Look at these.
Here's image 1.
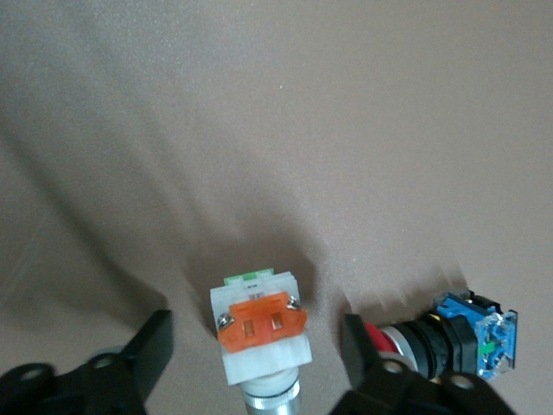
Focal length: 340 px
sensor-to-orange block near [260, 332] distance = 0.132 m
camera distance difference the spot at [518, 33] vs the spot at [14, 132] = 0.044 m
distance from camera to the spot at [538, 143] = 0.183 m
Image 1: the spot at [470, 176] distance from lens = 0.176 m
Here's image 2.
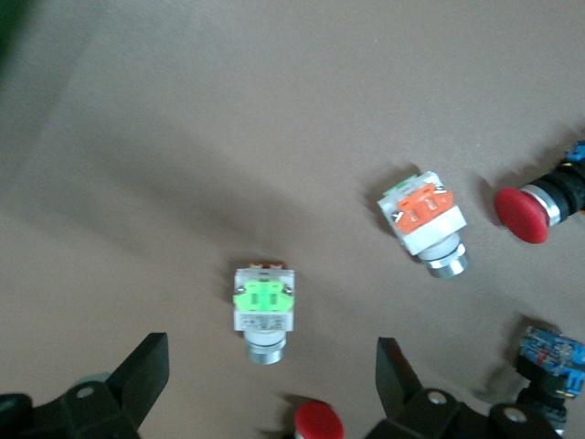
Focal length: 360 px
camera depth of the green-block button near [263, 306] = 0.216 m
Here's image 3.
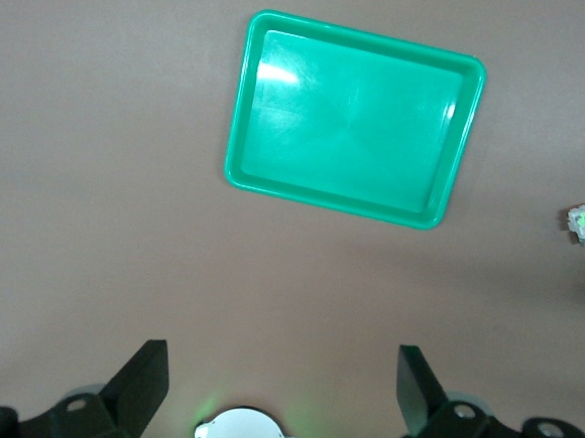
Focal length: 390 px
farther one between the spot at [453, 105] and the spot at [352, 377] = The spot at [352, 377]
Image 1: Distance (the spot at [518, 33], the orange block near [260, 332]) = 0.191 m
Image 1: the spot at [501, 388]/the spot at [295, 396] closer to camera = The spot at [295, 396]
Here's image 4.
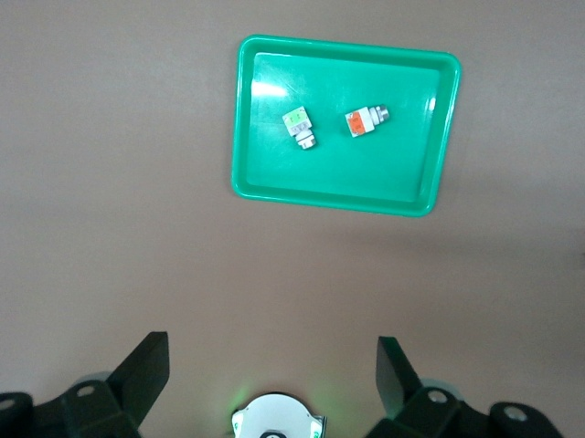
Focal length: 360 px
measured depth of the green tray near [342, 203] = 0.591 m
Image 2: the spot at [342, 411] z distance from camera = 0.277 m
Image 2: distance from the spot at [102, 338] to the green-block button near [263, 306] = 0.130 m
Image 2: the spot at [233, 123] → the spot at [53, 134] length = 0.109 m
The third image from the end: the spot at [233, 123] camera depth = 0.213 m
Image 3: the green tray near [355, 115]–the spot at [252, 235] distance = 0.247 m
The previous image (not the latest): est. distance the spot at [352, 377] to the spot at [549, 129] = 0.510 m
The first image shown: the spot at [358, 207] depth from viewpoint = 0.164 m
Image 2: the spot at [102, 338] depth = 0.254 m
